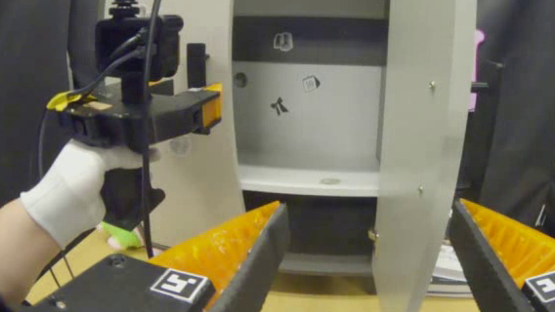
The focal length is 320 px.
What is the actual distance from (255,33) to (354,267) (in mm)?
684

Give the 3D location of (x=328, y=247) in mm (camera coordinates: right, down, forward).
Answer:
(120, 279, 800)

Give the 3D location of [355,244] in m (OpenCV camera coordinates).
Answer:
(0.186, 0.270, 0.782)

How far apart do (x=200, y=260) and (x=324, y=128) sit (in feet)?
2.21

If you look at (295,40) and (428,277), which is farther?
(295,40)

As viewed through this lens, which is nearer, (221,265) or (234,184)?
(221,265)

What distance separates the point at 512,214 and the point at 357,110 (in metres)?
0.92

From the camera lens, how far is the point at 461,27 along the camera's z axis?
0.477 ft

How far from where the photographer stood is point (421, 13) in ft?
0.71

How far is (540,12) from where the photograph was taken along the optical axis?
2.162 feet

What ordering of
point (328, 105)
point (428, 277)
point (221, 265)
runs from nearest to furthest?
point (221, 265) < point (428, 277) < point (328, 105)

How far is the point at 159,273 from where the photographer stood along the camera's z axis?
0.09 meters

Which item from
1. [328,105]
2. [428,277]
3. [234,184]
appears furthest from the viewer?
[328,105]

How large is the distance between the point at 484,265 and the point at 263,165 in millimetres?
581

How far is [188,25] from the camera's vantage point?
0.41 meters

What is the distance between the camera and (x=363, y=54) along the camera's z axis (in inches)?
25.88

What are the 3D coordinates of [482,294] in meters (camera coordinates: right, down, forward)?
(0.068, 0.065, 0.089)

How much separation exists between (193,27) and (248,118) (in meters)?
0.39

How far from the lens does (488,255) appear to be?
90mm

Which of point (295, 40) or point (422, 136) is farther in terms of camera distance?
point (295, 40)

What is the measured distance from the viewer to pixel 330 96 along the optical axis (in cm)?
71.8

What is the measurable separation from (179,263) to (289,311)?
26.80 inches

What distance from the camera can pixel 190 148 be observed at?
0.50 metres
